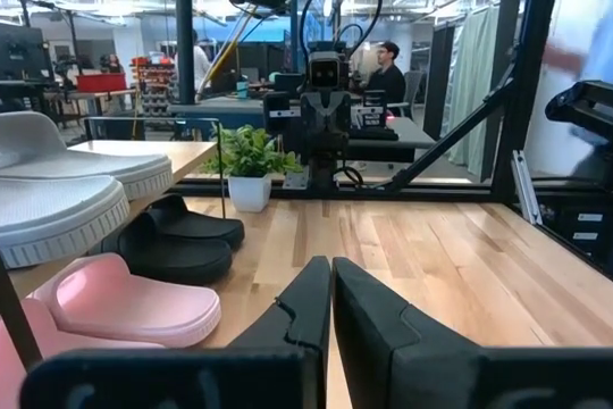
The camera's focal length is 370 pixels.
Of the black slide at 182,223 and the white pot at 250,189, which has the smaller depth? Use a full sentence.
Of the two, the black slide at 182,223 and the white pot at 250,189, the one nearest the camera is the black slide.
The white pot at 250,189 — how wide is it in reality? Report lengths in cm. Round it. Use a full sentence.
From the image, the width of the white pot at 250,189 is estimated at 7 cm.
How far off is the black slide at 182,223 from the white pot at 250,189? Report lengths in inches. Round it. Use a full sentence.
Measured point to point, the white pot at 250,189 and the black slide at 182,223 are 6 in apart.
